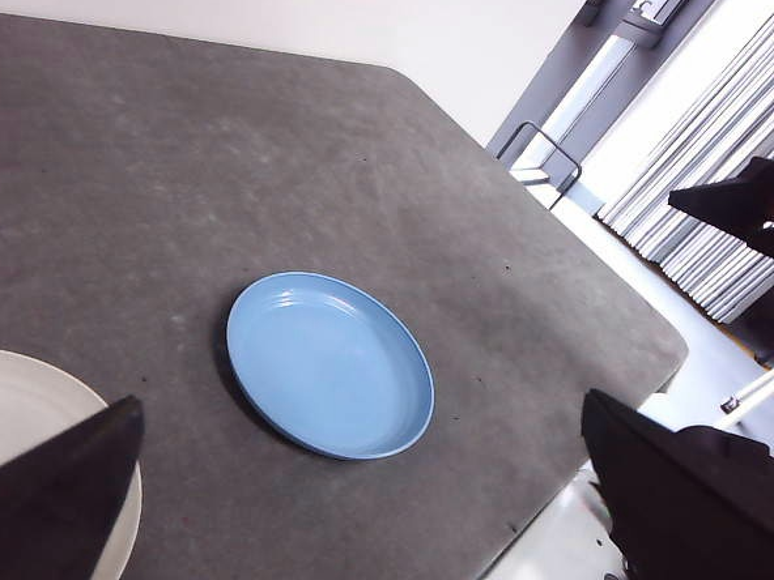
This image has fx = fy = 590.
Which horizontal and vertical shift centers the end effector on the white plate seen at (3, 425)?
Needs 23.0 centimetres left and 15.5 centimetres down to point at the white plate seen at (3, 425).

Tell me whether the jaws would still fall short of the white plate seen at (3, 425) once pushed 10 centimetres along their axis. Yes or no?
yes

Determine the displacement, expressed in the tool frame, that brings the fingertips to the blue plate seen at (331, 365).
The TCP reaches the blue plate seen at (331, 365) after a tool-frame translation of 3.2 centimetres left, 20.1 centimetres down and 36.9 centimetres forward.

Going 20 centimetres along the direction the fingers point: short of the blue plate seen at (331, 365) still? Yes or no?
yes

